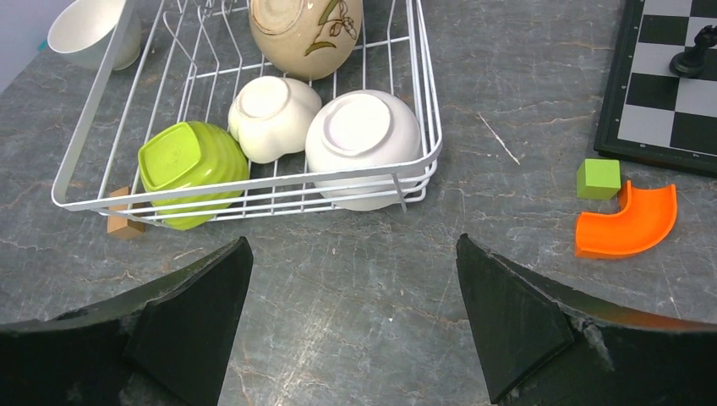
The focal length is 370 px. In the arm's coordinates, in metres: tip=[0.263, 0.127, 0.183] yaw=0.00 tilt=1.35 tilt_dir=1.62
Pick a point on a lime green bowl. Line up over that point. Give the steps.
Lime green bowl: at (193, 156)
Spot straight below the gripper: (401, 314)
Offset right in the picture ≈ -0.172 m
Offset up in the picture ≈ 0.133 m
Picture right, in the arm's axes = (cos(yaw), sin(yaw)) = (cos(0.00), sin(0.00)) = (1.000, 0.000)
Picture up, in the arm's axes = (-sin(yaw), cos(yaw)) = (0.000, 1.000)
Move = offset right · picture right + offset up · picture up = -0.172 · (1.000, 0.000) + 0.133 · (0.000, 1.000) = (-0.172, 0.133) m
New position = tip + move = (0.263, 0.127) + (-0.172, 0.133) = (0.091, 0.260) m
Length of the move = √((-0.172)² + 0.133²) = 0.217 m
Lined up before moving (within 0.02 m)? 0.217 ≥ 0.02, so no
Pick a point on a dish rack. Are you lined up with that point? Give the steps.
Dish rack: at (235, 63)
Spot straight below the gripper: (401, 314)
Offset right in the picture ≈ -0.198 m
Offset up in the picture ≈ 0.324 m
Picture right, in the arm's axes = (cos(yaw), sin(yaw)) = (cos(0.00), sin(0.00)) = (1.000, 0.000)
Picture up, in the arm's axes = (-sin(yaw), cos(yaw)) = (0.000, 1.000)
Move = offset right · picture right + offset up · picture up = -0.198 · (1.000, 0.000) + 0.324 · (0.000, 1.000) = (-0.198, 0.324) m
New position = tip + move = (0.263, 0.127) + (-0.198, 0.324) = (0.065, 0.451) m
Length of the move = √((-0.198)² + 0.324²) = 0.380 m
Lined up (within 0.02 m)? 0.380 ≥ 0.02, so no
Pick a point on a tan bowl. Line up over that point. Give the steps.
Tan bowl: at (304, 30)
Spot straight below the gripper: (401, 314)
Offset right in the picture ≈ -0.063 m
Offset up in the picture ≈ 0.239 m
Picture right, in the arm's axes = (cos(yaw), sin(yaw)) = (cos(0.00), sin(0.00)) = (1.000, 0.000)
Picture up, in the arm's axes = (-sin(yaw), cos(yaw)) = (0.000, 1.000)
Move = offset right · picture right + offset up · picture up = -0.063 · (1.000, 0.000) + 0.239 · (0.000, 1.000) = (-0.063, 0.239) m
New position = tip + move = (0.263, 0.127) + (-0.063, 0.239) = (0.200, 0.366) m
Length of the move = √((-0.063)² + 0.239²) = 0.247 m
Lined up before moving (within 0.02 m)? 0.247 ≥ 0.02, so no
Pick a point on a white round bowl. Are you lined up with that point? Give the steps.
White round bowl: at (364, 130)
Spot straight below the gripper: (401, 314)
Offset right in the picture ≈ -0.013 m
Offset up in the picture ≈ 0.130 m
Picture right, in the arm's axes = (cos(yaw), sin(yaw)) = (cos(0.00), sin(0.00)) = (1.000, 0.000)
Picture up, in the arm's axes = (-sin(yaw), cos(yaw)) = (0.000, 1.000)
Move = offset right · picture right + offset up · picture up = -0.013 · (1.000, 0.000) + 0.130 · (0.000, 1.000) = (-0.013, 0.130) m
New position = tip + move = (0.263, 0.127) + (-0.013, 0.130) = (0.250, 0.257) m
Length of the move = √((-0.013)² + 0.130²) = 0.131 m
Lined up (within 0.02 m)? 0.131 ≥ 0.02, so no
